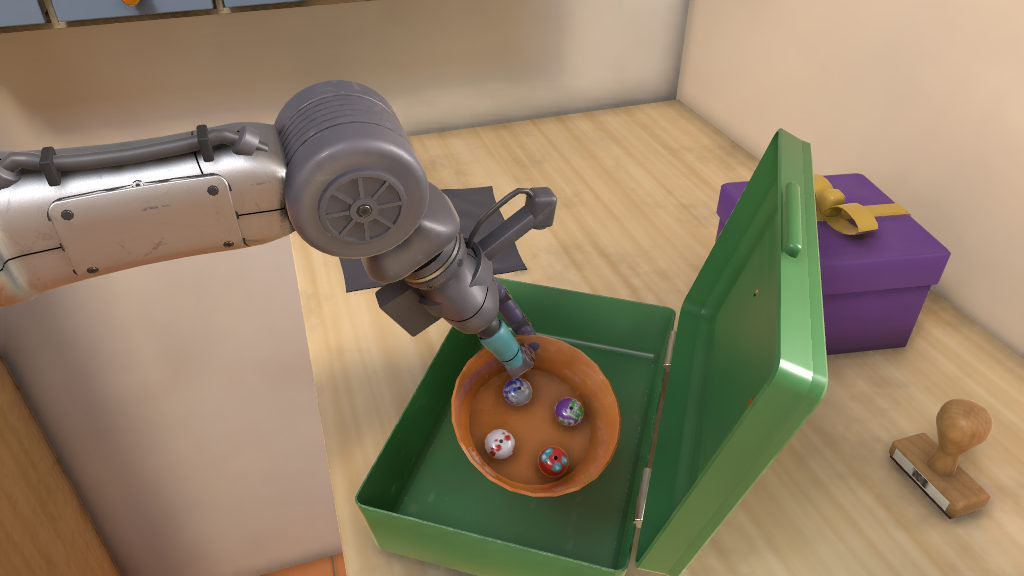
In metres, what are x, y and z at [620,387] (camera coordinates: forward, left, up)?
(0.595, -0.088, -0.080)

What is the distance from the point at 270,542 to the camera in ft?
4.50

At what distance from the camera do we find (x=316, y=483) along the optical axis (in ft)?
4.33

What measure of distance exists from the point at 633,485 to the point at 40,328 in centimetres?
86.3

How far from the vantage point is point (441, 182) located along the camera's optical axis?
34.74 inches

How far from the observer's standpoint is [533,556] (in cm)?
42.2

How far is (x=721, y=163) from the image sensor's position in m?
0.92

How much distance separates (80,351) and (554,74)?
761 mm

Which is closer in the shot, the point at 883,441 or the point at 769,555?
the point at 769,555

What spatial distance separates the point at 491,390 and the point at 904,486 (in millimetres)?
308

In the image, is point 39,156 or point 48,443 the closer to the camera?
point 39,156

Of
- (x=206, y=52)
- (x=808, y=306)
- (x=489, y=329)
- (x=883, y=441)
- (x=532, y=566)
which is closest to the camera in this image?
(x=808, y=306)

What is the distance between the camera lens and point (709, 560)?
18.62 inches

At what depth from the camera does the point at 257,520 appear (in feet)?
4.35

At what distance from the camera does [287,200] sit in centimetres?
30.0

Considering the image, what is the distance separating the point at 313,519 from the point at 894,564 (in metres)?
1.12

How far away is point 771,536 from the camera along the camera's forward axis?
1.599 ft

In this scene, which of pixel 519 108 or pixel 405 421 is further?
pixel 519 108

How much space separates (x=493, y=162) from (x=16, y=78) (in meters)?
0.54

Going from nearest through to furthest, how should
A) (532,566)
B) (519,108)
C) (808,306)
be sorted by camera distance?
(808,306), (532,566), (519,108)

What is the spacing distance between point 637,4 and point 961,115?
1.564 feet

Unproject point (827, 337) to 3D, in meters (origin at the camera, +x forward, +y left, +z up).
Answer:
(0.618, -0.265, -0.042)

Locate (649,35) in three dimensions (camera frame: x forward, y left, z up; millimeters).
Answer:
(1028, -192, 352)
